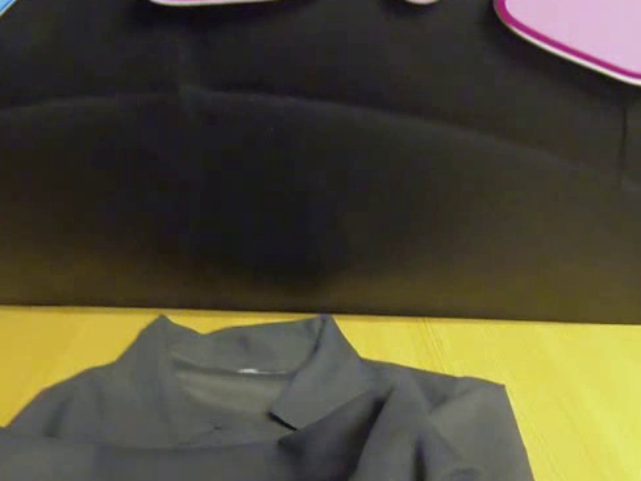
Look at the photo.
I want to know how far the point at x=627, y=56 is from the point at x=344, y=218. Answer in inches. About 9.8 inches apart.
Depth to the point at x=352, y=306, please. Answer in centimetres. Approximately 39.5 centimetres.
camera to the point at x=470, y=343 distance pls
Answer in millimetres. Maybe 397 millimetres.
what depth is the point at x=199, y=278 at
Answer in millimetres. Looks like 364 millimetres.
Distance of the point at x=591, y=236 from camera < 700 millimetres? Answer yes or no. Yes
